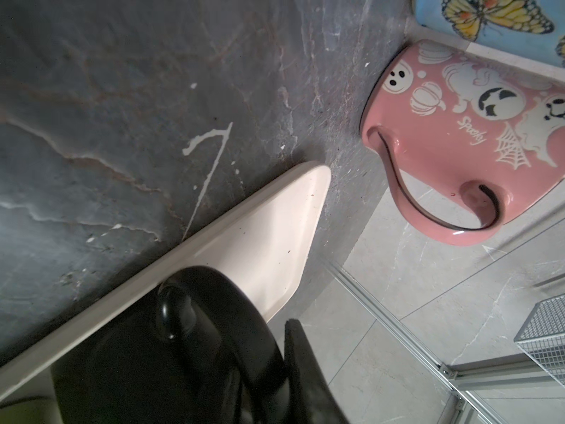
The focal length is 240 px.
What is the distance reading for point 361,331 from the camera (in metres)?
0.831

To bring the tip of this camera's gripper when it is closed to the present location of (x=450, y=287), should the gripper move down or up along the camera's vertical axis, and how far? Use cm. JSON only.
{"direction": "down", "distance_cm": 11.9}

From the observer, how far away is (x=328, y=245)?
43.2cm

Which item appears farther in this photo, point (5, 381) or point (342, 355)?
point (342, 355)

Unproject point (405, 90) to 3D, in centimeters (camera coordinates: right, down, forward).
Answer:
(8.6, -8.0, 16.9)

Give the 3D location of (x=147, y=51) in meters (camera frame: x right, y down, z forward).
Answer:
(-0.039, -0.044, 0.064)

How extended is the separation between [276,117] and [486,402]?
3.196 ft

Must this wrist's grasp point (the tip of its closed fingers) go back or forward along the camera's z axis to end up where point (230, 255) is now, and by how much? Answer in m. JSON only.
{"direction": "forward", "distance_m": 0.073}

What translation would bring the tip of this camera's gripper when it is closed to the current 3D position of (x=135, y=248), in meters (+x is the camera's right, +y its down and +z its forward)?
(-0.060, -0.031, 0.009)

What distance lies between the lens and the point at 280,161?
15.1cm

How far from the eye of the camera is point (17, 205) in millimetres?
63

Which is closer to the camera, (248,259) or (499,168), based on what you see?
(499,168)

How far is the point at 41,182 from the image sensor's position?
0.210 feet

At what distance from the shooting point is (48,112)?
5.6cm

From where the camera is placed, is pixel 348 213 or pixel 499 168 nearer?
pixel 499 168

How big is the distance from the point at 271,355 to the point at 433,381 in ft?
3.089

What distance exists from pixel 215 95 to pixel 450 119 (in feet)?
0.491

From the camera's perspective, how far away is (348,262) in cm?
85.6

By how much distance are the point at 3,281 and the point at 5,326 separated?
0.022 metres

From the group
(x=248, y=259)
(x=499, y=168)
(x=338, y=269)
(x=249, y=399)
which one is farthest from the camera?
(x=338, y=269)

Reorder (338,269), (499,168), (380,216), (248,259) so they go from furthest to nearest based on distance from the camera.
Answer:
1. (338,269)
2. (380,216)
3. (248,259)
4. (499,168)

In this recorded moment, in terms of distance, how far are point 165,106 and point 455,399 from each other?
1.014 meters

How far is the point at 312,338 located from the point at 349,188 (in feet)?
2.139

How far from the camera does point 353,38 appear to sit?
13.1cm

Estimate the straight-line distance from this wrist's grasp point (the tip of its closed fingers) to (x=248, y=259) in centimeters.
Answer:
10.6

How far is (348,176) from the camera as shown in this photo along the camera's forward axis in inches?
10.81

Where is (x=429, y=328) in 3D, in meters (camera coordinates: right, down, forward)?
(0.421, 0.312, 0.731)
